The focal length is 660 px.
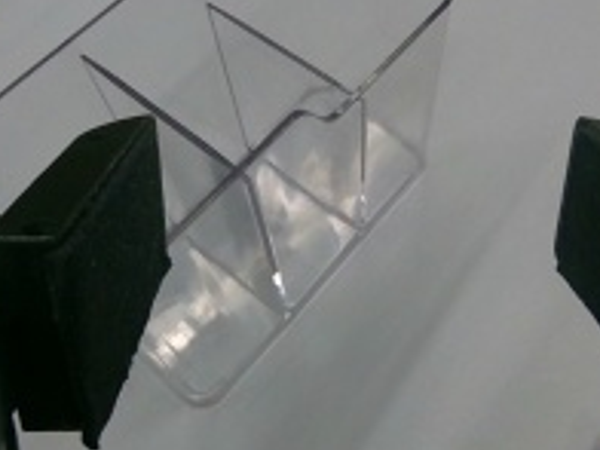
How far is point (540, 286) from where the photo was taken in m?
0.227

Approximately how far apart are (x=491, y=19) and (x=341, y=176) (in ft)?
0.457

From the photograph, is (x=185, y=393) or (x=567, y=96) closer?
(x=185, y=393)

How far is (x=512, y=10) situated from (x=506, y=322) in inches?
5.67

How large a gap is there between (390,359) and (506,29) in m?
0.154

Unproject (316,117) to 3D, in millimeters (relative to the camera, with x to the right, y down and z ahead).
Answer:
(4, -25, 155)

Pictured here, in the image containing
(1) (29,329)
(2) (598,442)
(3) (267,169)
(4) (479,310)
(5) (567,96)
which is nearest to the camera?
(1) (29,329)

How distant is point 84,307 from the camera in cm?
7.9

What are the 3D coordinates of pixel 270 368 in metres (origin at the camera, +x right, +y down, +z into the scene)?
(-0.009, 0.048, 0.224)

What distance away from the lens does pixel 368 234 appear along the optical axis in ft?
0.797

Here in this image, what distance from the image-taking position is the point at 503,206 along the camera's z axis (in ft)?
0.795

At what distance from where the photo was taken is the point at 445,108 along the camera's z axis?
0.869 feet

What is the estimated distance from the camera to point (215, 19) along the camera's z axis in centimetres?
20.0

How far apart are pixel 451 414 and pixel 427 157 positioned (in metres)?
0.097

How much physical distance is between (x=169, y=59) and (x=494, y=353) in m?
0.140

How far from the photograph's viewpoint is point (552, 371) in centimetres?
21.4

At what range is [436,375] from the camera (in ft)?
0.712

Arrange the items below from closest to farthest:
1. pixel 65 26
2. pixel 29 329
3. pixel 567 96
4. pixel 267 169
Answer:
1. pixel 29 329
2. pixel 267 169
3. pixel 567 96
4. pixel 65 26

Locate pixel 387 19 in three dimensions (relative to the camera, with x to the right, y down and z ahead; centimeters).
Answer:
(2.9, -6.7, 21.2)

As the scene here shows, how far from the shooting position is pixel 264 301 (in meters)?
0.219

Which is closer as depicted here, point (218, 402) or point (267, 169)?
point (267, 169)

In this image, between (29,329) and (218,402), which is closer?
(29,329)

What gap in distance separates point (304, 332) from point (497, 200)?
0.086 metres
